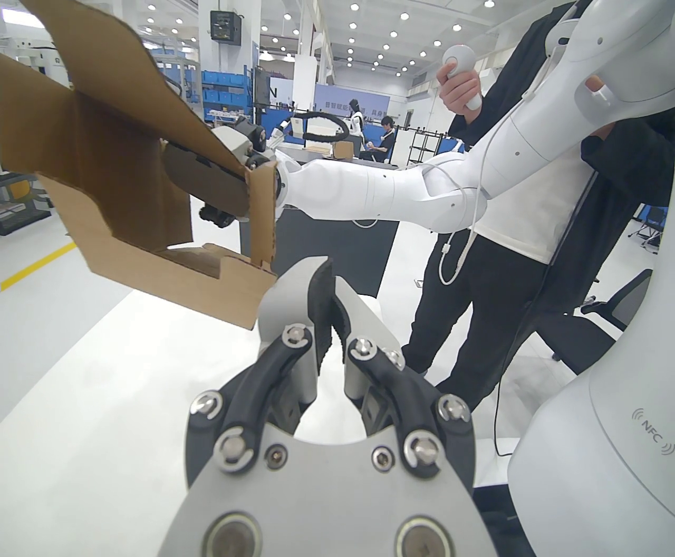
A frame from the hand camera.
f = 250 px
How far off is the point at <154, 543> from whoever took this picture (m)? Depth: 0.246 m.
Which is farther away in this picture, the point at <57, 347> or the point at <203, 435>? That would be the point at <57, 347>.
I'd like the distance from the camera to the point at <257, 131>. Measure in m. Somewhere near 0.194 m.
